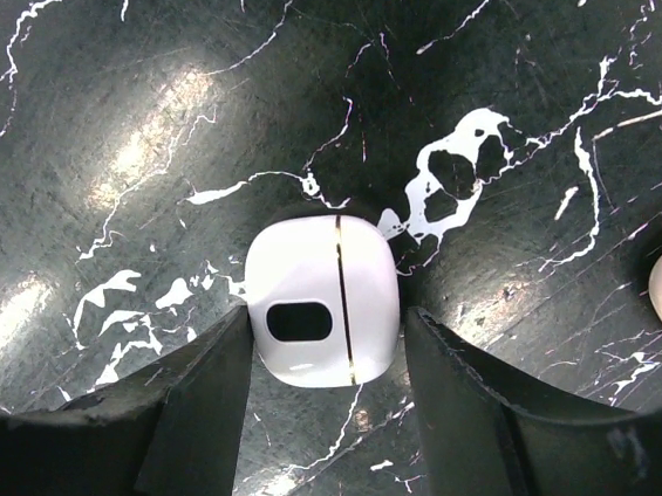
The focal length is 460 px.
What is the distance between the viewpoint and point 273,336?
0.133 m

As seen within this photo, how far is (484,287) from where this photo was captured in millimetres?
149

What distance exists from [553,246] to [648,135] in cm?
4.1

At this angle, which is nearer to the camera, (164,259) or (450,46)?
(450,46)

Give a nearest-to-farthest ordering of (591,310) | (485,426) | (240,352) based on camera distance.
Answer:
(485,426), (240,352), (591,310)

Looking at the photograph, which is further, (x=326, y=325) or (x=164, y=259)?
(x=164, y=259)

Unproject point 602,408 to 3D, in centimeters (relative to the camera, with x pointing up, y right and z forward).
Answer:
(-2.4, 4.1, 6.8)

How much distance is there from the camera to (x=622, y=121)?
0.432ft

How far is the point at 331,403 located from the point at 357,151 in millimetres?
90

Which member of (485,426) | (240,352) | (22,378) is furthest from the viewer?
(22,378)

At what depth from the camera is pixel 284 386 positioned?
6.48 inches

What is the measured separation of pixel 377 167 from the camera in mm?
140

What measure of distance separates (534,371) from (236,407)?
10.2 cm

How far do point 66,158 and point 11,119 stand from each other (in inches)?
0.79

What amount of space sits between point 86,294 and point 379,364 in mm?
104

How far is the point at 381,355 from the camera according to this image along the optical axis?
0.134 metres

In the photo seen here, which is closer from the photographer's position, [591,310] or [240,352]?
[240,352]

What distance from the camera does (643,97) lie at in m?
0.129

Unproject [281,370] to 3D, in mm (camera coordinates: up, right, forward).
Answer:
(-37, -15, 137)

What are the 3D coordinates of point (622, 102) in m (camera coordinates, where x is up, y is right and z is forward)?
(0.042, 0.083, 0.130)

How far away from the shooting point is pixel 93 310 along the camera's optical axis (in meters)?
0.160

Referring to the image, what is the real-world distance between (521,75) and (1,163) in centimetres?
16.3

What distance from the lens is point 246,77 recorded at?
0.135 metres
